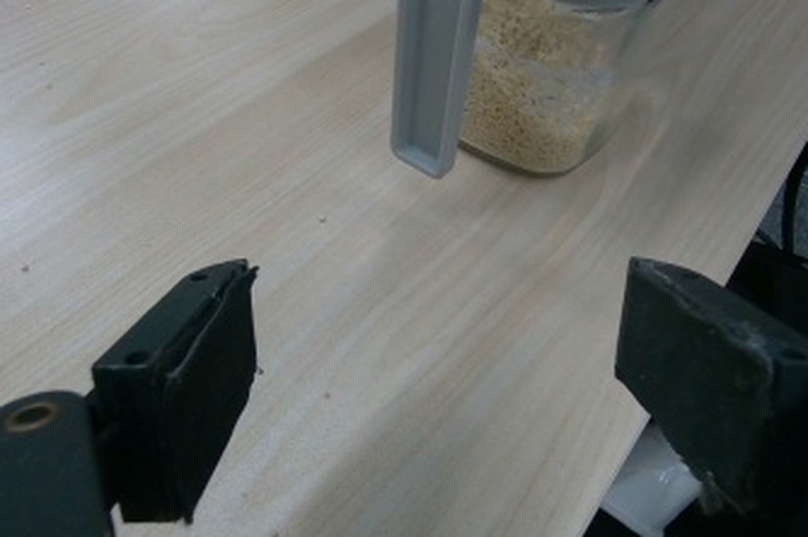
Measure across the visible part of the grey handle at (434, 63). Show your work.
Real size ≈ 2.2 cm
Endpoints: (395, 56), (469, 70)
Apparent size = √((469 − 395)² + (70 − 56)²) = 75 px
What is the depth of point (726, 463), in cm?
7.2
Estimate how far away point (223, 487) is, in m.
0.134
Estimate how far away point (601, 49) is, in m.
0.157
